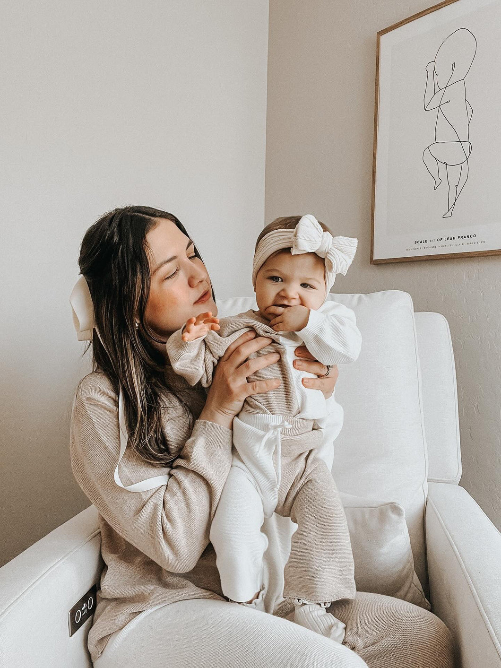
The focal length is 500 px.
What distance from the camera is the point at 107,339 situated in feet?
3.32

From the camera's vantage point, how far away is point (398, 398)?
1226 mm

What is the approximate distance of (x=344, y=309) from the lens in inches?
42.1

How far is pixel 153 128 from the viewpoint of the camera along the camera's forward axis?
69.4 inches

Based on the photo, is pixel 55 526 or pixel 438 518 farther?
pixel 55 526

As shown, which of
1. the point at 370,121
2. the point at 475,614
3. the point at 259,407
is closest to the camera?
the point at 475,614

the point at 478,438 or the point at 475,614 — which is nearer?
the point at 475,614

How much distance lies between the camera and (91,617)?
0.94m

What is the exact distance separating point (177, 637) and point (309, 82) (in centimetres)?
186

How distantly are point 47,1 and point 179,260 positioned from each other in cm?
104

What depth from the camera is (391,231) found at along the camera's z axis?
1.62 meters

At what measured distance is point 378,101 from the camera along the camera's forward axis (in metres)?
1.65

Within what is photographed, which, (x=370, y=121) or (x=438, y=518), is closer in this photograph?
(x=438, y=518)

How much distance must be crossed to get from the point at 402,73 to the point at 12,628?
5.65 ft

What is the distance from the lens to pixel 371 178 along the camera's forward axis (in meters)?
1.70

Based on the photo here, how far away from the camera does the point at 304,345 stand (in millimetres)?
1010

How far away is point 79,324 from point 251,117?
4.62 feet

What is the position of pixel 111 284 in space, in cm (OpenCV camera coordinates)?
(-28, -10, 101)

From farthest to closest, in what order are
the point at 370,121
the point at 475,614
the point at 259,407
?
the point at 370,121 > the point at 259,407 > the point at 475,614

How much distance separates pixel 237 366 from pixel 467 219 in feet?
2.91

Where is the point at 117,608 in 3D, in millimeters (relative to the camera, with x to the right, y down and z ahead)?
(-235, 485, 888)

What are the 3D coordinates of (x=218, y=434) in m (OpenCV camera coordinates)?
(-0.06, 0.18, 0.92)
